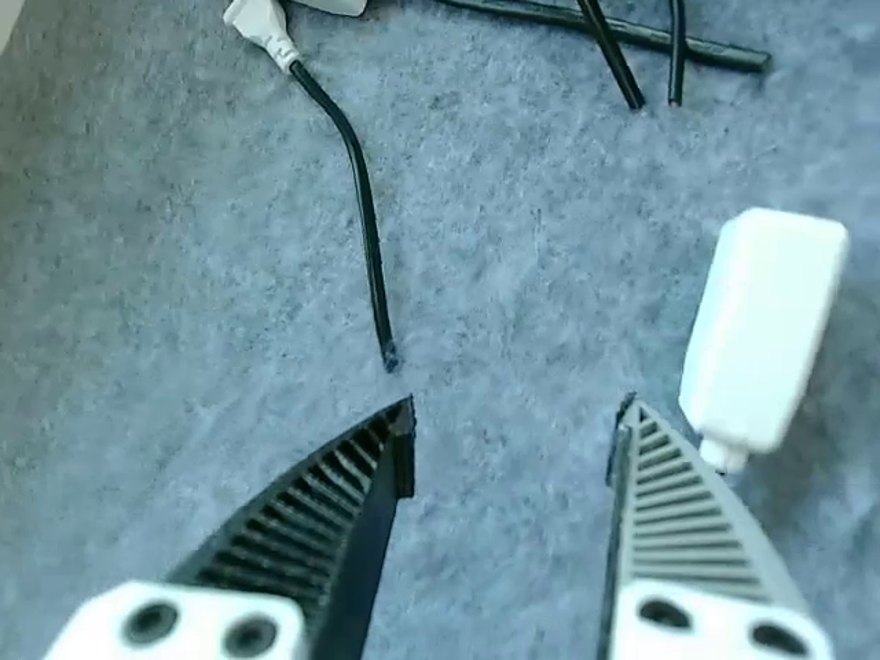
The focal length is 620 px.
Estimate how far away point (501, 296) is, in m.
0.18
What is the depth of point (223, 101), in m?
0.24
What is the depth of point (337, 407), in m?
0.20
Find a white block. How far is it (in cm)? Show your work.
Position in the image: (761, 327)
Endpoints: (695, 322), (815, 357)
Size in the image = √((815 − 695)² + (357 − 322)²) = 125 px
Real size ≈ 2.6 cm
Distance = focal length × real size / size in the image = 620 × 2.6 / 125 = 12.9 cm
